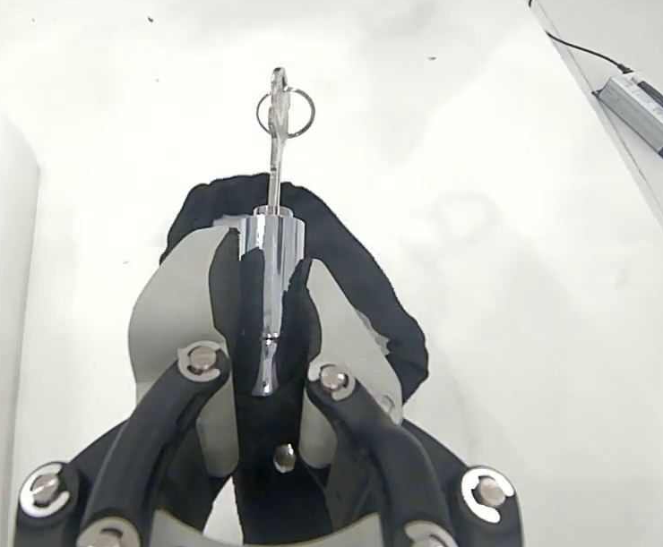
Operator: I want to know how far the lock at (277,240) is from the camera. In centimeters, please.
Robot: 12.1 cm
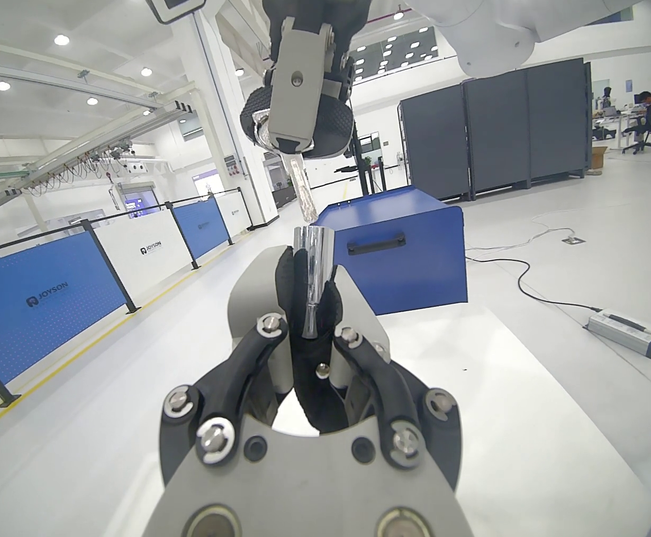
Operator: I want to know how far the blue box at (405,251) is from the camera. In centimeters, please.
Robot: 64.2 cm
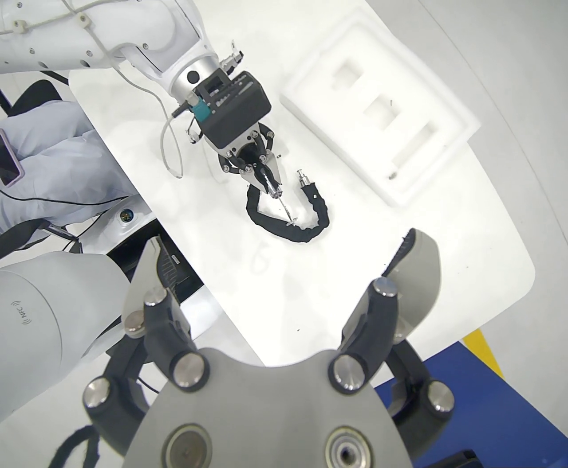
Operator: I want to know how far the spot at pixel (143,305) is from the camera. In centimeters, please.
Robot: 8.4 cm
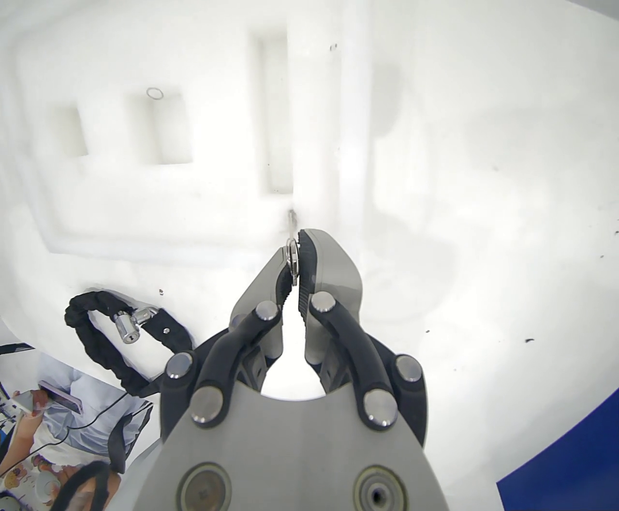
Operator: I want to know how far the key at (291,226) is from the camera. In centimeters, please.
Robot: 17.4 cm
